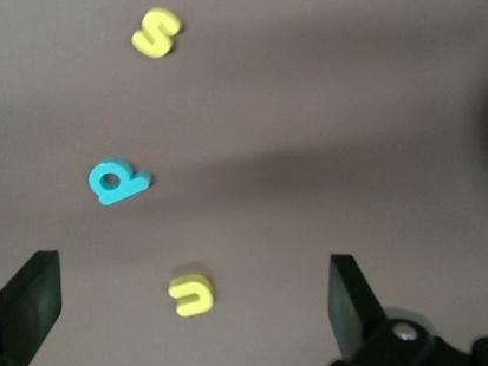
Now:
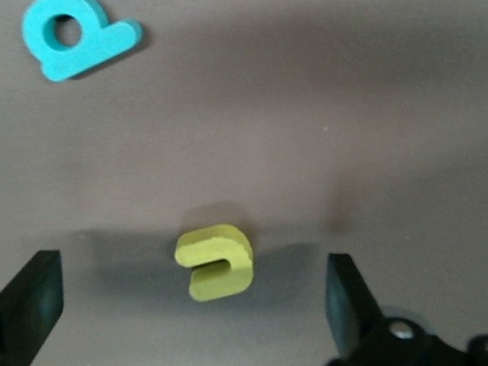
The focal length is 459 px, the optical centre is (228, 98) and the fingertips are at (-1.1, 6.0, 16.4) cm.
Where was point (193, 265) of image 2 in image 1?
[178, 296]
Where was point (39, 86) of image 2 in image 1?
[95, 205]
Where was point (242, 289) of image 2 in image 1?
[208, 309]
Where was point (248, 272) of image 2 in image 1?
[210, 300]
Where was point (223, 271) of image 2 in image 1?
[196, 300]
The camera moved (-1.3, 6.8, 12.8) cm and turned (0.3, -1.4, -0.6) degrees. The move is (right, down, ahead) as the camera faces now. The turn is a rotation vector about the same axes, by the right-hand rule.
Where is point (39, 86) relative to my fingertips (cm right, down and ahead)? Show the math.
Match in image 1: (95, 205)
Lens distortion: small
Corrected for the turn = (95, 205) rotated by (-0.3, 1.4, 0.6) degrees = (106, 205)
Disparity in y = 205 - 86 = 119 px
Pixels from centre = 205 - 98 = 107 px
Depth = (focal length * move down - pixels from centre * move ahead) / disparity = (459 * 6.8 - 107 * 12.8) / 119 = (3121.2 - 1369.6) / 119 = 1751.6 / 119 = 14.7 cm
Right of the camera = (x - centre x) * depth / focal length = (39 - 228) * 14.7 / 459 = -6.1 cm
Down from the camera = (y - centre y) * depth / focal length = (86 - 98) * 14.7 / 459 = -0.4 cm
Offset = (right, down, depth) - fingertips = (-6.1, -0.4, 14.7) - (-1.1, 6.0, 16.4) = (-5.0, -6.4, -1.7) cm
If I closed now, would that point be between the fingertips? no
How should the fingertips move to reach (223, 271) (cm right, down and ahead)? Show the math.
Match in image 1: (196, 300)
Lens distortion: small, but the point shifts too little to triangulate reliably
Estimated depth ≈ 15.4 cm
Right of the camera = (x - centre x) * depth / focal length = (223 - 228) * 15.4 / 459 = -0.2 cm
Down from the camera = (y - centre y) * depth / focal length = (271 - 98) * 15.4 / 459 = 5.8 cm
Offset = (right, down, depth) - fingertips = (-0.2, 5.8, 15.4) - (-1.1, 6.0, 16.4) = (0.9, -0.2, -1.0) cm
If I closed now, would that point be between the fingertips? yes
